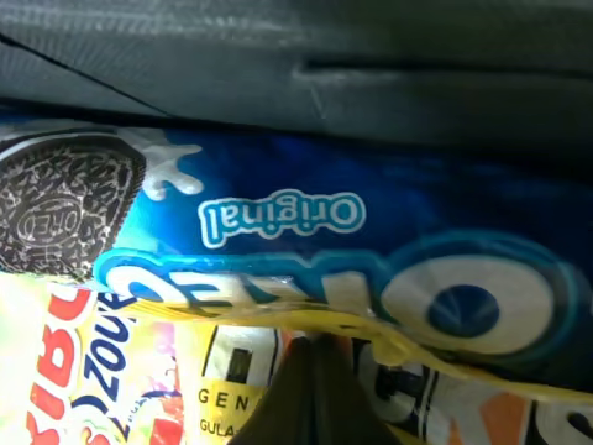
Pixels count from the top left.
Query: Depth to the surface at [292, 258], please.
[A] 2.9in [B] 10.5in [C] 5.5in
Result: [A]
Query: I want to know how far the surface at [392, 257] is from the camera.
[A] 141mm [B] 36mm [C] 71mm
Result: [C]
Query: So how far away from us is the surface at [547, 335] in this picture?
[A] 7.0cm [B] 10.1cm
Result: [A]
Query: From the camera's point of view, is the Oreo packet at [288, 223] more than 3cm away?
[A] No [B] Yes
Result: [B]
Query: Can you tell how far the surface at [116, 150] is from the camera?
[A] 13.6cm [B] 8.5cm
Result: [B]
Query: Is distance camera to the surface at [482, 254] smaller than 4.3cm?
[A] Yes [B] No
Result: [B]
